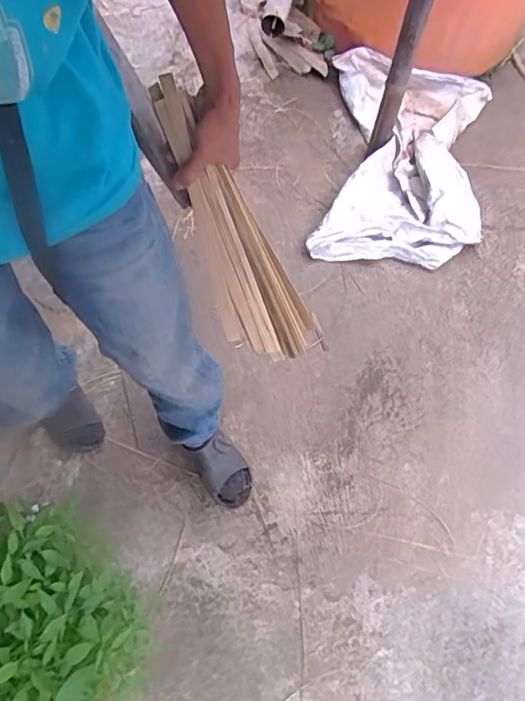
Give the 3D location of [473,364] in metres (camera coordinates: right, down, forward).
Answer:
(0.572, 0.037, 1.411)

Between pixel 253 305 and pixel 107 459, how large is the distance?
2.204ft

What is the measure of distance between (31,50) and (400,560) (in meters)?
1.153

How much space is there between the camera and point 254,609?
1.095m

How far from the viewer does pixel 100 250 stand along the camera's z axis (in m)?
0.580

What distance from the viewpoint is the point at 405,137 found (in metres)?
1.635

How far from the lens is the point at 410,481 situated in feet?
4.075

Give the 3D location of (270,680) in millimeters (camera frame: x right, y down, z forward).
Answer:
(16, 655, 1036)

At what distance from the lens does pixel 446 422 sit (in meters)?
1.343

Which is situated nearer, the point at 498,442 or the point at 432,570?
the point at 432,570

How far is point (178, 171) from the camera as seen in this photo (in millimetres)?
646

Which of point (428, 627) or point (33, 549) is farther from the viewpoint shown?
point (428, 627)

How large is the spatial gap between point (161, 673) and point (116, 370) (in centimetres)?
66.9

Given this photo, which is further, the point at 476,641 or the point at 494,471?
the point at 494,471

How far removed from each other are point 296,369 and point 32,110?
37.86 inches

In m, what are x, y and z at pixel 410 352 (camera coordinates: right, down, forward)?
(0.401, 0.005, 1.410)

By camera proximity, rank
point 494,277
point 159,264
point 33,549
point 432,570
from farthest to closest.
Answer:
point 494,277 → point 432,570 → point 33,549 → point 159,264

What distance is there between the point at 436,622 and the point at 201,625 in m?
0.499

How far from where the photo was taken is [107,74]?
51.3 cm

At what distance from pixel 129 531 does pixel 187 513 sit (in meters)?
0.130

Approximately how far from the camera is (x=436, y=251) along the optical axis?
1519 mm

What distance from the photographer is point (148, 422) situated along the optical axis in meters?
1.257

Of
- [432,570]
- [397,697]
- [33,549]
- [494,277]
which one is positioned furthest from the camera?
[494,277]
